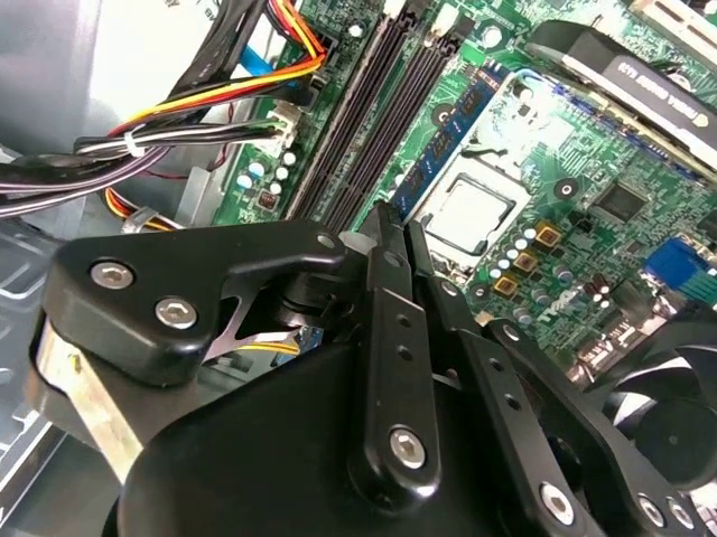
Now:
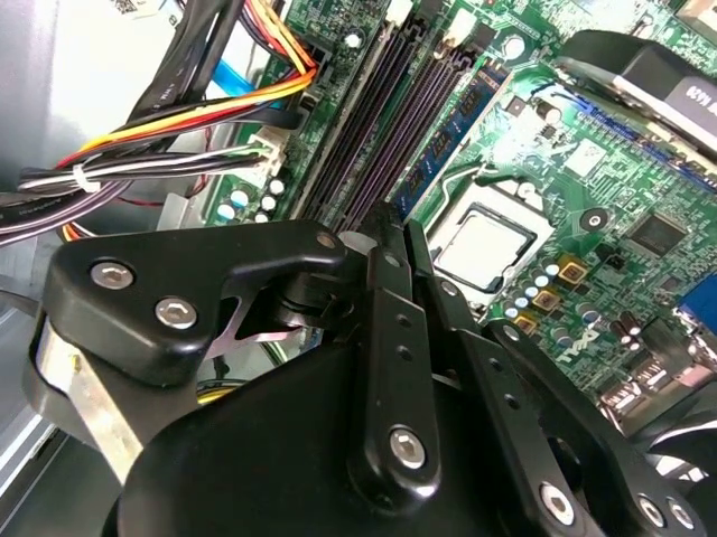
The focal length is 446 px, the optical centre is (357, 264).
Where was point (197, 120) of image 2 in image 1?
[228, 94]
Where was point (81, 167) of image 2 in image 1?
[131, 134]
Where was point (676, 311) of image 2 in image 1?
[641, 272]
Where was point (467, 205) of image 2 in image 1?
[455, 175]
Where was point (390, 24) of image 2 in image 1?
[386, 16]
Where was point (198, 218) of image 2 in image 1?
[218, 190]
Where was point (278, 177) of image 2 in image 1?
[291, 149]
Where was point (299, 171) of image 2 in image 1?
[309, 146]
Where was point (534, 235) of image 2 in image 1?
[514, 202]
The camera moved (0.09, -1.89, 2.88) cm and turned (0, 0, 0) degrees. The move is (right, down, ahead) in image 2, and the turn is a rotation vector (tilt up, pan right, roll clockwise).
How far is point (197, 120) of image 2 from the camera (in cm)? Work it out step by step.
Same point in image 1: (228, 94)
Lens distortion: small
Corrected for the turn = (228, 94) rotated by (0, 0, 0) degrees = (228, 94)
Shift in x = 228 - 197 = 31 px
Pixels from centre = 228 - 357 = -129 px
Depth = (focal length × move right - pixels from centre × move ahead) / shift = (446 × 0.09 - (-129) × 2.88) / 31 = (40.14 - (-371.52)) / 31 = 411.66 / 31 = 13.3 cm
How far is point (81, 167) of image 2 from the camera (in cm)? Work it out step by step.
Same point in image 1: (131, 134)
Lens distortion: small
Corrected for the turn = (131, 134) rotated by (0, 0, 0) degrees = (131, 134)
Shift in x = 131 - 81 = 50 px
Pixels from centre = 131 - 357 = -226 px
Depth = (focal length × move right - pixels from centre × move ahead) / shift = (446 × 0.09 - (-226) × 2.88) / 50 = (40.14 - (-650.88)) / 50 = 691.02 / 50 = 13.8 cm
